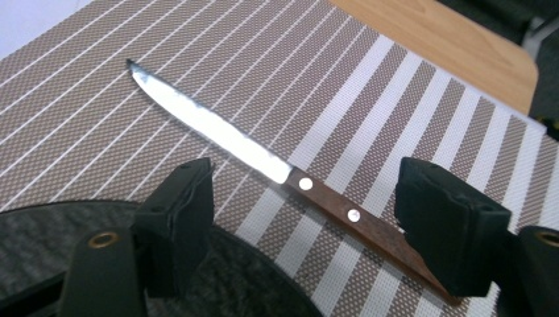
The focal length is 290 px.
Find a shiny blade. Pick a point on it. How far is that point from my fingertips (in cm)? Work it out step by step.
Where the fingertips would meet: pixel (301, 175), depth ~ 11.2 cm
Shiny blade: pixel (205, 122), depth ~ 15.4 cm
Forward = object depth - fingertip depth = 15.4 - 11.2 = 4.2 cm
Right of the fingertips ~ -4.8 cm
Down from the fingertips ~ -2.6 cm
Total distance = sqrt(forward**2 + right**2 + down**2) = sqrt(4.2**2 + (-4.8)**2 + (-2.6)**2) = 6.9 cm
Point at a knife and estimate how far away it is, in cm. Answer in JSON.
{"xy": [377, 234], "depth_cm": 13.5}
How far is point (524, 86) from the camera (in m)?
0.228
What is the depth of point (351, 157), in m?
0.160
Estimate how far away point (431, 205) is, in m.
0.081
